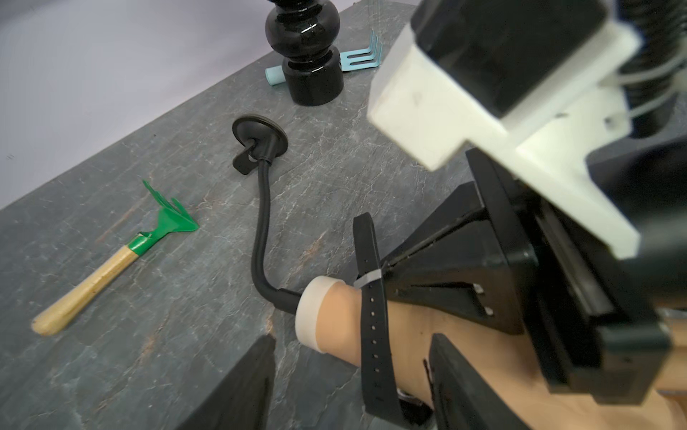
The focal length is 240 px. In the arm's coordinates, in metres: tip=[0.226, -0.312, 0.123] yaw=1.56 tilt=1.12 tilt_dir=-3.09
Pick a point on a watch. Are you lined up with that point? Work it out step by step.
Watch: pixel (374, 328)
Spot straight below the gripper: (356, 361)
Error right in the picture ≈ 0.011 m
Error up in the picture ≈ 0.013 m
Picture right, in the arm's axes = (cos(yaw), sin(yaw)) = (cos(1.56), sin(1.56)) = (0.011, 1.000)
Picture up, in the arm's axes = (-sin(yaw), cos(yaw)) = (-1.000, 0.011)
Move = error right * picture right + error up * picture up = 0.011 * (0.011, 1.000) + 0.013 * (-1.000, 0.011) = (-0.013, 0.011) m
New position = tip + move = (0.226, -0.312) + (-0.013, 0.011) = (0.213, -0.301) m
Distance to move = sqrt((-0.013)^2 + 0.011^2) = 0.017 m
Lined up (within 0.02 m)? 0.017 < 0.02, so yes
